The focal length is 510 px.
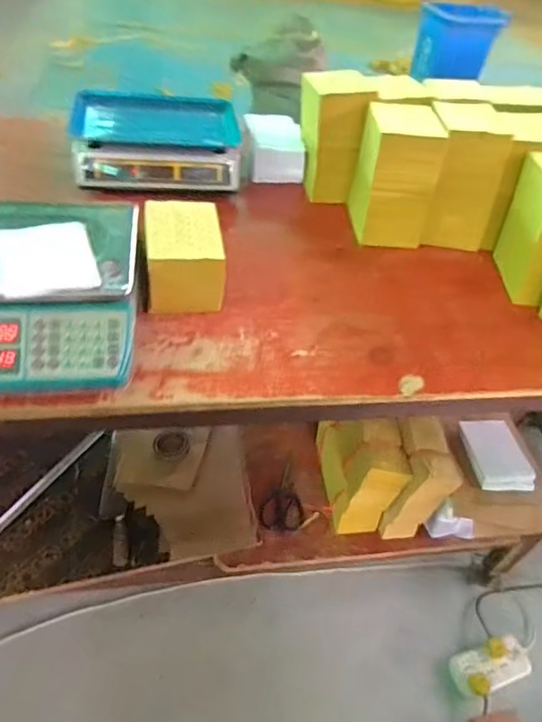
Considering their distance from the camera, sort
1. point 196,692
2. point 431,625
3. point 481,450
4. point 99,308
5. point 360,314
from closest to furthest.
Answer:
point 99,308 < point 360,314 < point 481,450 < point 196,692 < point 431,625

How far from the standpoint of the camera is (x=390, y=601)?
129.8 centimetres

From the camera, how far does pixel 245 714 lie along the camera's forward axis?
1.158m

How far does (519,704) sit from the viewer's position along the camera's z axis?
1249 mm

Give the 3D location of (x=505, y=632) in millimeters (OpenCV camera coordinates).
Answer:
(618, 717, 1335)

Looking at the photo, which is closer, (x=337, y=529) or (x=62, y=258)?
(x=62, y=258)

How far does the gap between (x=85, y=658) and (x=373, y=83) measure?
1.415 metres

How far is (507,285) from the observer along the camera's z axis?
925mm

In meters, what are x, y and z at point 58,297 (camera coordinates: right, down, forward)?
(-0.271, -0.081, 0.653)

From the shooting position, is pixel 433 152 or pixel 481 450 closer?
pixel 433 152

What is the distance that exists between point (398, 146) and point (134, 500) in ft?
2.707

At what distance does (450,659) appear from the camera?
1269 millimetres

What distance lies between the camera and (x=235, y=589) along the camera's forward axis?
1291 mm

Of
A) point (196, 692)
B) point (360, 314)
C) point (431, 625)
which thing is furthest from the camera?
point (431, 625)

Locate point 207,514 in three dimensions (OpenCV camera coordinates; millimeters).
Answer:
(-129, 313, 1040)

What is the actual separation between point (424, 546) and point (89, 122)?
44.24 inches

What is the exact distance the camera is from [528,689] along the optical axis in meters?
1.270

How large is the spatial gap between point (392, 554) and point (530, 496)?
31.0 centimetres

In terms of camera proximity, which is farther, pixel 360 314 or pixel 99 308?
pixel 360 314

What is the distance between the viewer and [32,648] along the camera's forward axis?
1.199m

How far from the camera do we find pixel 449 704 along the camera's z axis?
1.196 metres

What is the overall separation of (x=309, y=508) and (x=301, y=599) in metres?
0.298

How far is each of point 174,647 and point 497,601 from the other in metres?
0.870
